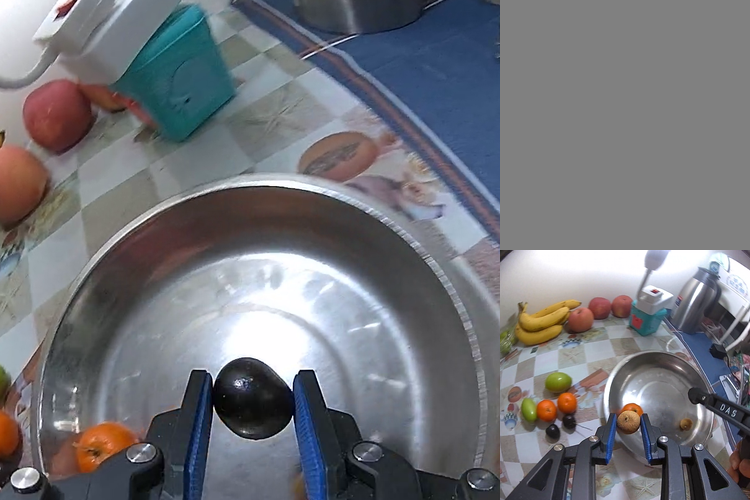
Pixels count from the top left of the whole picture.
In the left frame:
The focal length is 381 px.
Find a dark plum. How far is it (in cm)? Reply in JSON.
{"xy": [253, 399], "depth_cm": 11.2}
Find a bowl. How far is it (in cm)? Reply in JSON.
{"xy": [449, 304], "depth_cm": 13.9}
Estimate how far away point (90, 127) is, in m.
0.345
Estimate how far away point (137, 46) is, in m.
0.196
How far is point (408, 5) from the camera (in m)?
0.243
